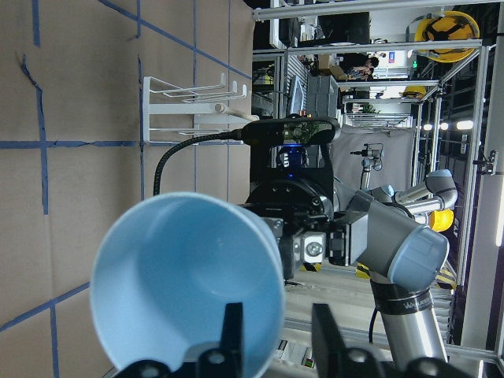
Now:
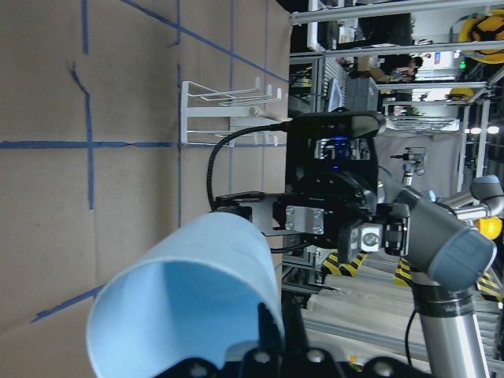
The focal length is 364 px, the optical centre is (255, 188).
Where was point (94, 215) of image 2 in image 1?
[50, 220]
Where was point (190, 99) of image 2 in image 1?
[152, 96]
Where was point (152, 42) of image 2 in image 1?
[110, 35]
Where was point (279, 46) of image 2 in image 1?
[242, 42]
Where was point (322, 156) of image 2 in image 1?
moved
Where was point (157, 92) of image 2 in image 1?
[117, 88]
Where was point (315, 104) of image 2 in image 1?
[278, 101]
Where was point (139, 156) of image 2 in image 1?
[98, 156]
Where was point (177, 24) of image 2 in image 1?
[137, 17]
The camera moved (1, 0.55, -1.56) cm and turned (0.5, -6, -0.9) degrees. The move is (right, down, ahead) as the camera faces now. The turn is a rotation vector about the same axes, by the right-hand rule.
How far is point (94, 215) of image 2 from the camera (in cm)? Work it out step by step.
Match in image 1: (50, 220)
Lens distortion: small
Without the rotation = (50, 220) rotated by (-0.5, 6, 0.9) degrees = (97, 219)
Shift in y = 219 − 215 = 4 px, too small to triangulate
Estimated depth ≈ 58.5 cm
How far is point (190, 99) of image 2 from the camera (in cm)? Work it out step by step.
Match in image 1: (152, 96)
Lens distortion: small
Without the rotation = (152, 96) rotated by (-0.5, 6, 0.9) degrees = (194, 100)
Shift in x = 194 − 190 = 4 px, too small to triangulate
Estimated depth ≈ 79.9 cm
